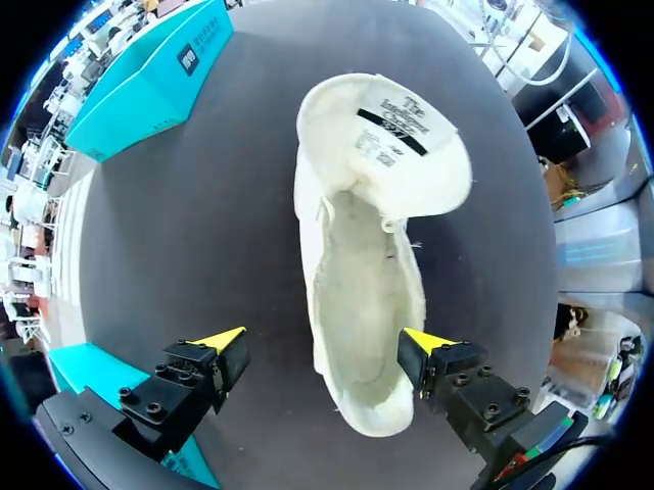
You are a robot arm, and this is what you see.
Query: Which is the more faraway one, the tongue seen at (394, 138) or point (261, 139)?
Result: Point (261, 139), I'd say.
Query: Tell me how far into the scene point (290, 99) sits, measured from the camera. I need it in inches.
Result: Around 9.9 inches.
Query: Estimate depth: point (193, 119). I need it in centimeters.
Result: I'd estimate 25.5 centimeters.
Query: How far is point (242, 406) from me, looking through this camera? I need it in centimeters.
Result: Roughly 20.8 centimeters.
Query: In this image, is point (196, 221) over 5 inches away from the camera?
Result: Yes.
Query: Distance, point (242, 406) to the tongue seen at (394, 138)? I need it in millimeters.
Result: ~311 millimeters
